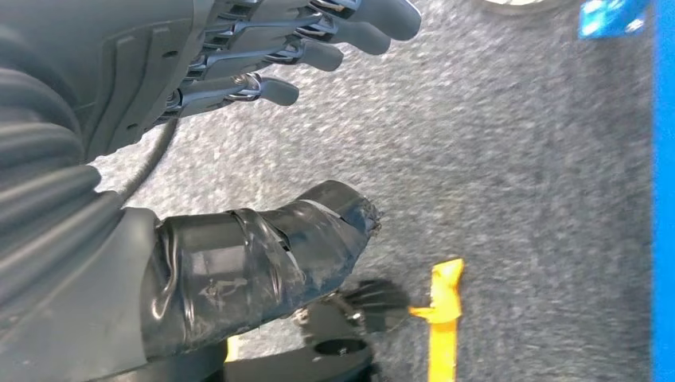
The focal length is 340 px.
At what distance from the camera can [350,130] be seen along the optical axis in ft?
1.388

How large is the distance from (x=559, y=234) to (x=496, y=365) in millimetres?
154

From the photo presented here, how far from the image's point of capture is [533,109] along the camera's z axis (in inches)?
14.54

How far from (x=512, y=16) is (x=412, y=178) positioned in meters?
0.212

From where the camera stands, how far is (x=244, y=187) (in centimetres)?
45.6

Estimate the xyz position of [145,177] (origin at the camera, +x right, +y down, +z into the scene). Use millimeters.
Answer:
(-283, -17, 501)

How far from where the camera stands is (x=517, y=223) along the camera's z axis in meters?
0.366

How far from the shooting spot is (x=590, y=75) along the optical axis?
356 mm

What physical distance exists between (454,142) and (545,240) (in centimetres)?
14.0

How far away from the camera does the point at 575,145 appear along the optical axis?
0.356 meters

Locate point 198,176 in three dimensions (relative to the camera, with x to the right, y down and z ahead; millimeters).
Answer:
(-194, -17, 477)

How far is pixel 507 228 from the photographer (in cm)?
36.8

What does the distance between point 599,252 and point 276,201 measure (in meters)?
0.361

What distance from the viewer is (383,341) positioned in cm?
39.2

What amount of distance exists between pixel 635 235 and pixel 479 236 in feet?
0.475

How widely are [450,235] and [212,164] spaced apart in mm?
323

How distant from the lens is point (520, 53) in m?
0.376

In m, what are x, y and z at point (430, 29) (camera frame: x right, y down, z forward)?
(0.109, -0.188, 0.406)
